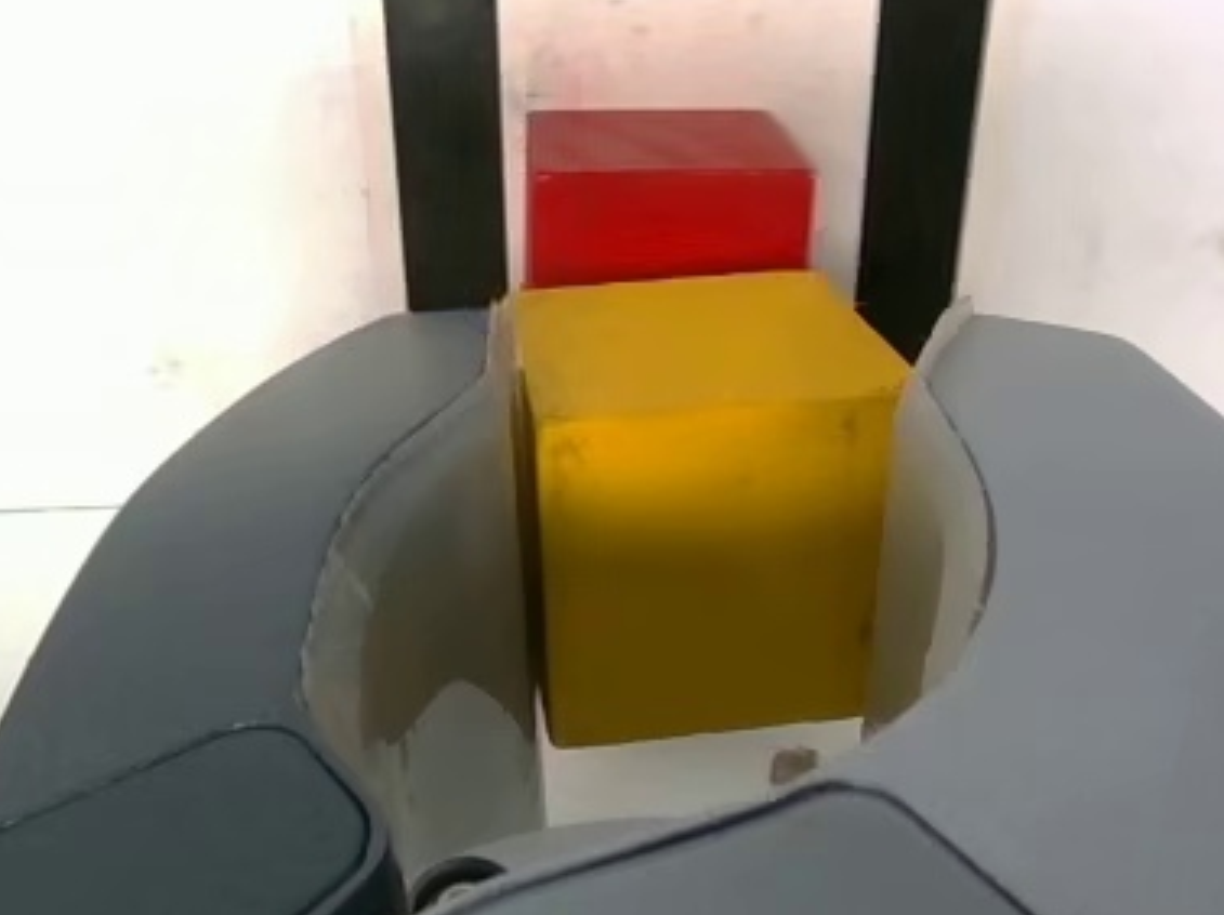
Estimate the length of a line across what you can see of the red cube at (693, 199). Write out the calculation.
Physical size ≈ 4.1 cm
Edge pixels: (527, 199), (816, 199)
Size in pixels = 816 - 527 = 289 px
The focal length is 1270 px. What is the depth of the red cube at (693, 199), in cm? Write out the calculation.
Depth = focal length * physical size / size in pixels = 1270 * 4.1 / 289 = 18.0 cm
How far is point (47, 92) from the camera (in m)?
0.207
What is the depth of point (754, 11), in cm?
20.3
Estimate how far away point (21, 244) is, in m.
0.218
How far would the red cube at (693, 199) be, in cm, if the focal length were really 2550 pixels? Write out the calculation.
Depth = focal length * physical size / size in pixels = 2550 * 4.1 / 289 = 36.2 cm
